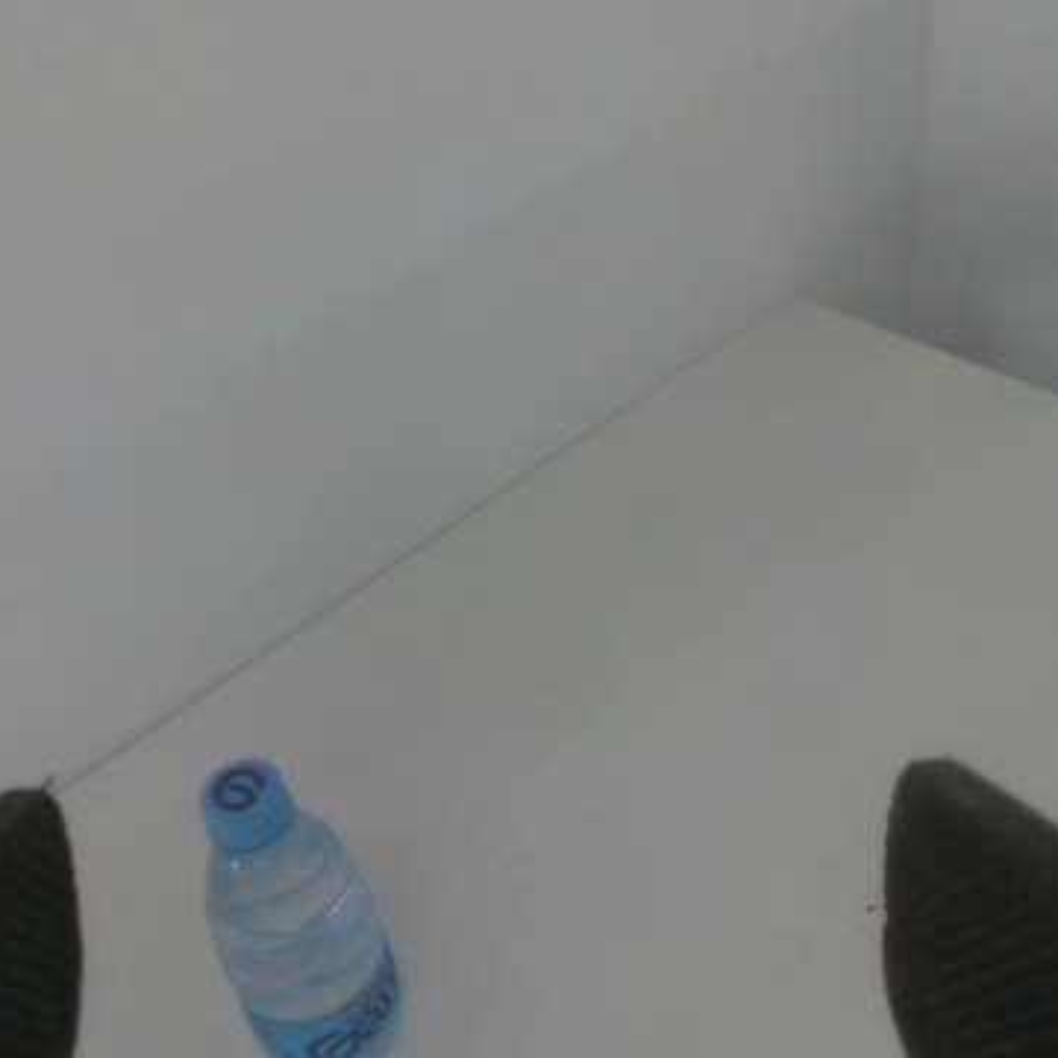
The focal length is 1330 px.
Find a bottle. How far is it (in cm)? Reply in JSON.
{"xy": [295, 915], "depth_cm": 48.8}
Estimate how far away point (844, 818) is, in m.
0.61
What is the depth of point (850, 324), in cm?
87.9
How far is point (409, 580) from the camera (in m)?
0.78
